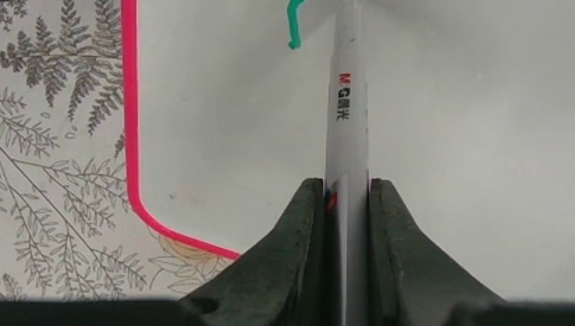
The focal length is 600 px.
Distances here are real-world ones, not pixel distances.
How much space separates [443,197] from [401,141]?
0.105ft

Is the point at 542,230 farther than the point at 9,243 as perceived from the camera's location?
No

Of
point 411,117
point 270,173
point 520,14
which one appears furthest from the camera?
point 270,173

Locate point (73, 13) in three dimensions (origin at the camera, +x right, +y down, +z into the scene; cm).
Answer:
(-11.3, -8.0, 32.6)

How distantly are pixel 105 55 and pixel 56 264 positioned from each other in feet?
0.362

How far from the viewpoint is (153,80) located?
235mm

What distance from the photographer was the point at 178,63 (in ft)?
0.739

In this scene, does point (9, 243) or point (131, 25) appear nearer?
point (131, 25)

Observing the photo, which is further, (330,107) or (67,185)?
(67,185)

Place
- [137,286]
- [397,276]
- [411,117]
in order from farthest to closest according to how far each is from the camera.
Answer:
[137,286] > [411,117] > [397,276]

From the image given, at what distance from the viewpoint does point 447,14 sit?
17.9 centimetres

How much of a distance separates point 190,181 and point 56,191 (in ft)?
0.310

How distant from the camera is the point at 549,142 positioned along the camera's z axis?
0.200m

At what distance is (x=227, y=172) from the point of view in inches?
10.19

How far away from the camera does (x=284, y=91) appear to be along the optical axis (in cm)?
22.0

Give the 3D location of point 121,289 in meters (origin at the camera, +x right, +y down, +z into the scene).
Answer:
(-0.084, 0.064, 0.323)

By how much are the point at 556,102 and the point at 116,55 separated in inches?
8.92

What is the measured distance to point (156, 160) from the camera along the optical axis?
0.267 meters

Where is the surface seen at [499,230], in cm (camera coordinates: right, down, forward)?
(8.5, 2.7, 23.7)

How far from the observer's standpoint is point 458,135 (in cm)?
20.9

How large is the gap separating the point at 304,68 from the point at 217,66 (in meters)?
0.033

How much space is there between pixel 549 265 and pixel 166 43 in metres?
0.176

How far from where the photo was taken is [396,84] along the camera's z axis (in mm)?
202
